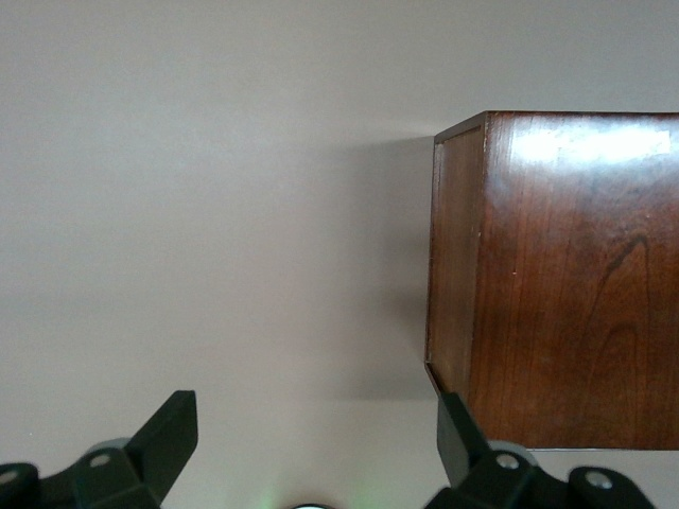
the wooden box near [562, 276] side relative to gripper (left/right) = right
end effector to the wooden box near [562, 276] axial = 9 inches
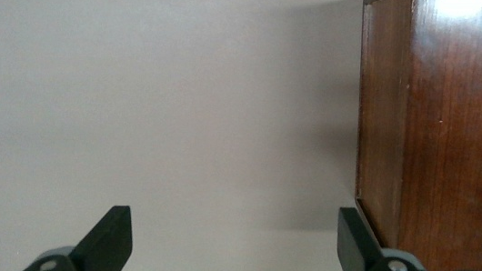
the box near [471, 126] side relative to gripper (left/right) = right
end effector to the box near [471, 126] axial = 8 inches
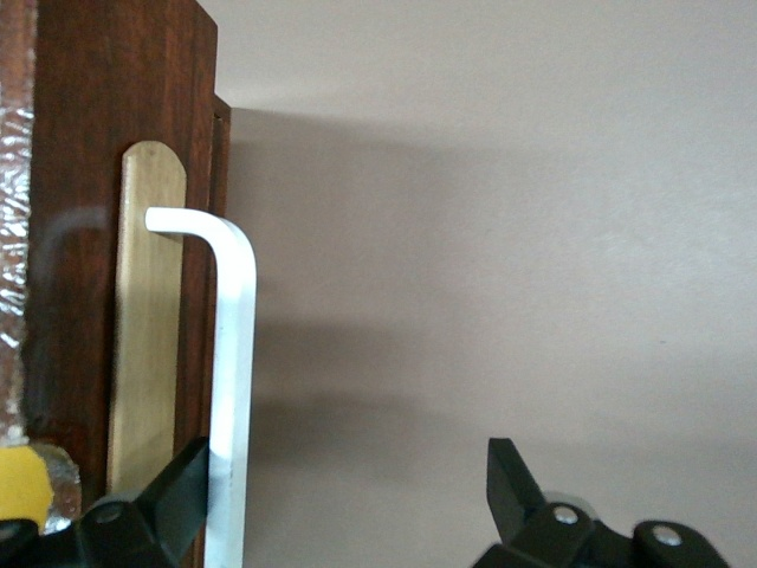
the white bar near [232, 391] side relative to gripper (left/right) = left
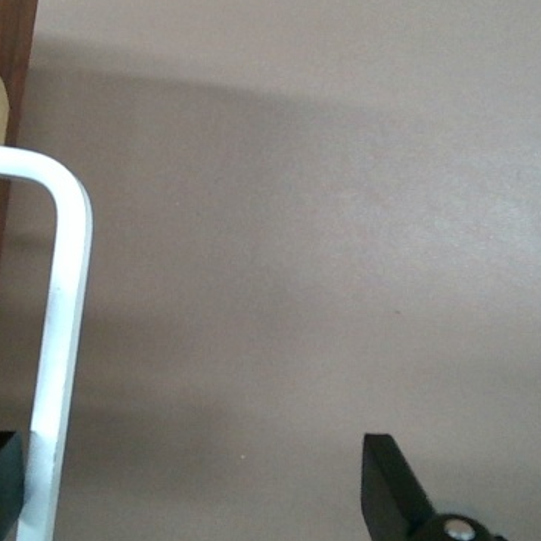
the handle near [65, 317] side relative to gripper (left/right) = left
